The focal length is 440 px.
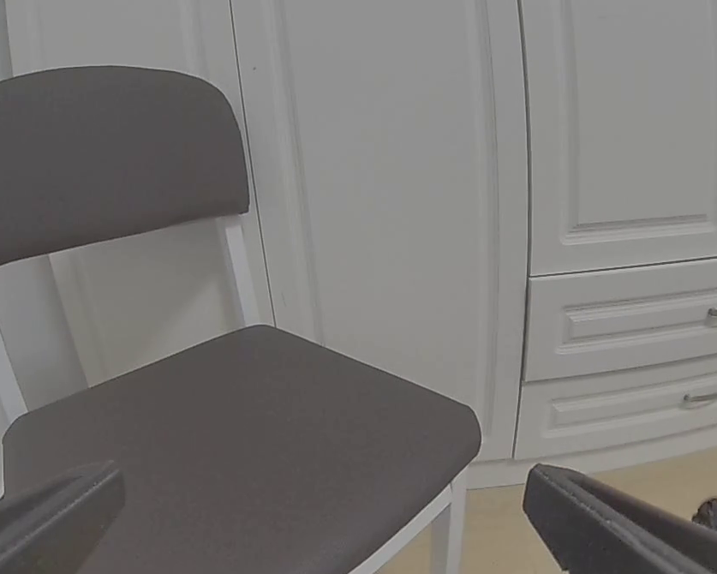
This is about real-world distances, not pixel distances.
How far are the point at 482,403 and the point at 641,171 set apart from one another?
0.455 m

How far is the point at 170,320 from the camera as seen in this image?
2.291ft

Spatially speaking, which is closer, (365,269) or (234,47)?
(234,47)

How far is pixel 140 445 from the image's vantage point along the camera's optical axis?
0.368 m

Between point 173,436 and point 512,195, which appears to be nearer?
point 173,436

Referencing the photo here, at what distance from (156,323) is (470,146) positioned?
0.571 m

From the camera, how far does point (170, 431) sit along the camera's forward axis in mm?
388

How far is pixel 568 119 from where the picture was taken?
1.917ft

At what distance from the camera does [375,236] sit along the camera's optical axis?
0.652m

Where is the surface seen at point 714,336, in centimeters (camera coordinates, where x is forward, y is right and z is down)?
(69.0, 64.6, 9.8)

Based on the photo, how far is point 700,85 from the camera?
55.5 centimetres

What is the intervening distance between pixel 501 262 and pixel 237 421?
1.478 feet

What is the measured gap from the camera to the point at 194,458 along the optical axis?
0.353 m

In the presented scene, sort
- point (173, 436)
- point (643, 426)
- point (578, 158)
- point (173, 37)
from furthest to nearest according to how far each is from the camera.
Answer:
point (643, 426) > point (578, 158) > point (173, 37) > point (173, 436)

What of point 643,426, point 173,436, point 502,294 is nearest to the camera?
point 173,436

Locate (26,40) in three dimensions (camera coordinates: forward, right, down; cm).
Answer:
(53.9, -53.8, -39.8)

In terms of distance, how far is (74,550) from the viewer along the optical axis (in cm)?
7.0

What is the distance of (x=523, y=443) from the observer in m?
0.785

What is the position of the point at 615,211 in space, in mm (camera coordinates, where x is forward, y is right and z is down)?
(630, 398, -111)

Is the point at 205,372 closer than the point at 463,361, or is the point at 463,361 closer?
the point at 205,372

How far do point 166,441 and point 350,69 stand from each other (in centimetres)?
50.8

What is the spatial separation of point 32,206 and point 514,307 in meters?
0.672

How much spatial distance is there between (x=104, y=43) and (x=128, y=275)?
1.222 feet
